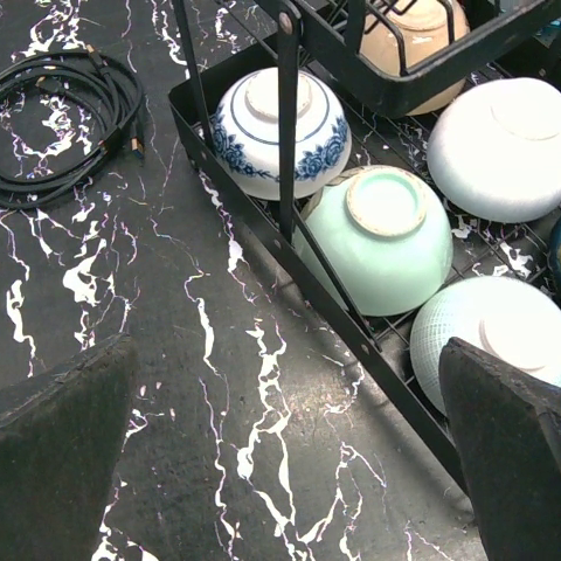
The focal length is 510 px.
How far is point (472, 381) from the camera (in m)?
0.12
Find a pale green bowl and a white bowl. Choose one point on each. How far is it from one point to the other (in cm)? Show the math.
Pale green bowl: pixel (375, 213), depth: about 33.4 cm
White bowl: pixel (506, 139), depth: about 36.0 cm
Difference in the image plane: about 11.3 cm
Depth difference = 36.0 - 33.4 = 2.6 cm
Straight-line distance = sqrt(difference in the image plane^2 + depth difference^2) = sqrt(11.3^2 + 2.6^2) = 11.6 cm
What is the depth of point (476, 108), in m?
0.37
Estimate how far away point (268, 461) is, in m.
0.35
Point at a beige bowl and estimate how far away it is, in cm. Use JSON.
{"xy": [420, 23], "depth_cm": 39.1}
